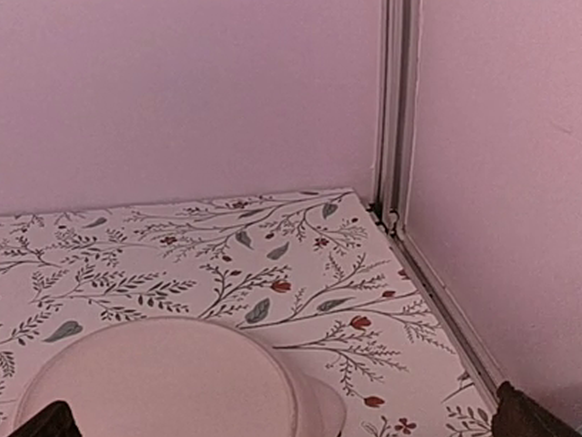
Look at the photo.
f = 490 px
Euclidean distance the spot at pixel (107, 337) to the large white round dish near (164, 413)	7.6cm
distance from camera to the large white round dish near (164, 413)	24.4cm
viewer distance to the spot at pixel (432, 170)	46.0cm
